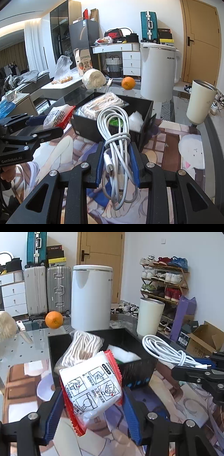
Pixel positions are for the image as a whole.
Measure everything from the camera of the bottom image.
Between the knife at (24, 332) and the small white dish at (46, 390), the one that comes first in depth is the small white dish.
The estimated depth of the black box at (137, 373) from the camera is 9 inches.
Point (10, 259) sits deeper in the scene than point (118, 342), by 39 inches.
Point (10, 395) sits 7 inches from the camera.
